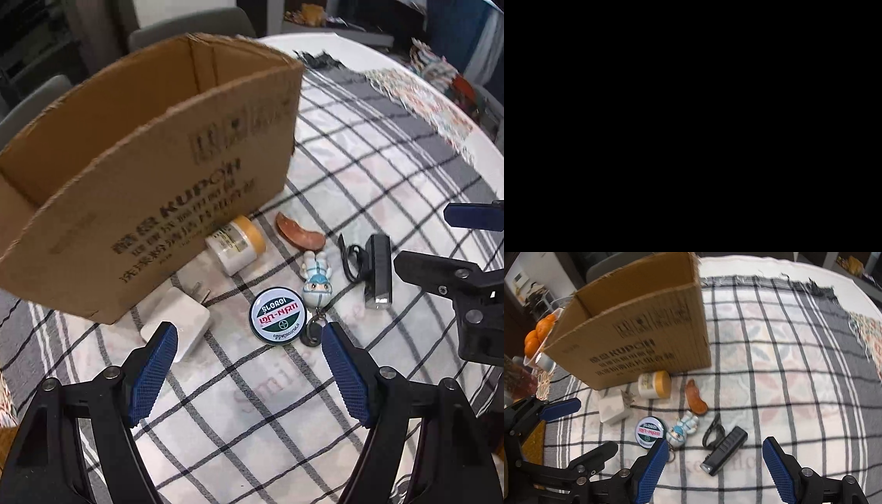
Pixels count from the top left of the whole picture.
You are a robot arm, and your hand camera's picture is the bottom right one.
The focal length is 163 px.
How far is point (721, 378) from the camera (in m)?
0.251
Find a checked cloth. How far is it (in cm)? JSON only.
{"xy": [778, 363], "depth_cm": 25.4}
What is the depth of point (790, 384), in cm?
24.0
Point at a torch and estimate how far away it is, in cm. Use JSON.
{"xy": [725, 450], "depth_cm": 18.8}
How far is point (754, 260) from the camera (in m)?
0.406
